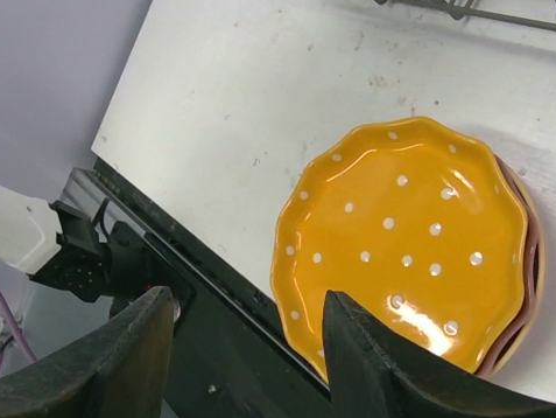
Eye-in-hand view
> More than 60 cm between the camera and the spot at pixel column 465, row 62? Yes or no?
No.
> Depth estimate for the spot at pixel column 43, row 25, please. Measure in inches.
Along the camera's viewing axis, the spot at pixel column 43, row 25 is 28.0 in out.
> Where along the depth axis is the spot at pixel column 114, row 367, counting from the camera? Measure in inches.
Seen from the camera, the spot at pixel column 114, row 367 lies at a depth of 3.3 in.
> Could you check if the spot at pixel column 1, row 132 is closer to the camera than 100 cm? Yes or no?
Yes.
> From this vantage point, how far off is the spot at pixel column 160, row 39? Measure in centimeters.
The spot at pixel column 160, row 39 sits 73.8 cm from the camera.
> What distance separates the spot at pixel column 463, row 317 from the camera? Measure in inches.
From where the picture was taken, the spot at pixel column 463, row 317 is about 12.6 in away.
